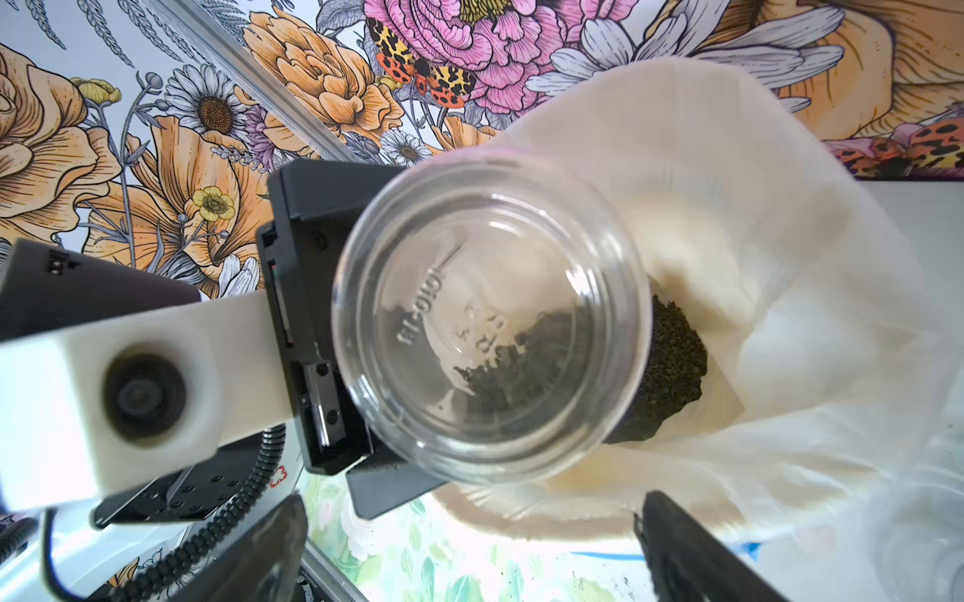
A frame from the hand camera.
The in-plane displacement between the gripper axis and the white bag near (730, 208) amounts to 17.0 cm right and 4.6 cm up.
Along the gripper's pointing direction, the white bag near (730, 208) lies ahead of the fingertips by 17.0 cm.
